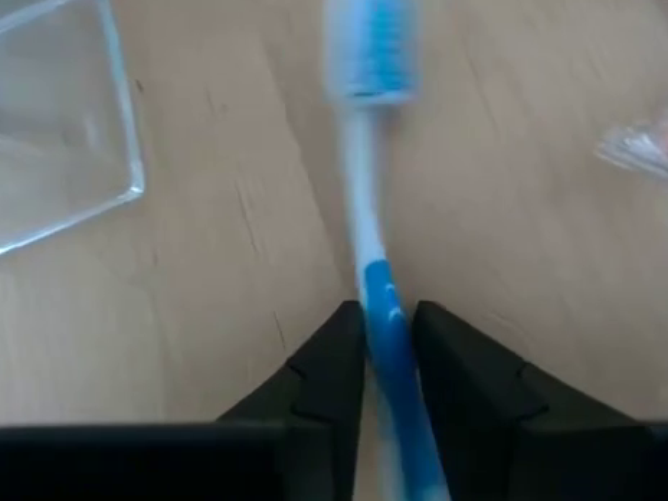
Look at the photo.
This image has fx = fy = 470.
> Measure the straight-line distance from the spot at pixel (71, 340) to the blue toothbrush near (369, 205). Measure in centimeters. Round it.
Approximately 7 centimeters.
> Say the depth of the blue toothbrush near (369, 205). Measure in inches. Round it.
About 4 inches.
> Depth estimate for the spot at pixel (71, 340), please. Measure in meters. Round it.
Maybe 0.10 meters.
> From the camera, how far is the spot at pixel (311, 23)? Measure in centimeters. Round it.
Its depth is about 10 centimeters.
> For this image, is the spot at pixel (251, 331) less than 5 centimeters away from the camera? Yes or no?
No.
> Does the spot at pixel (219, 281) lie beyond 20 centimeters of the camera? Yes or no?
No.
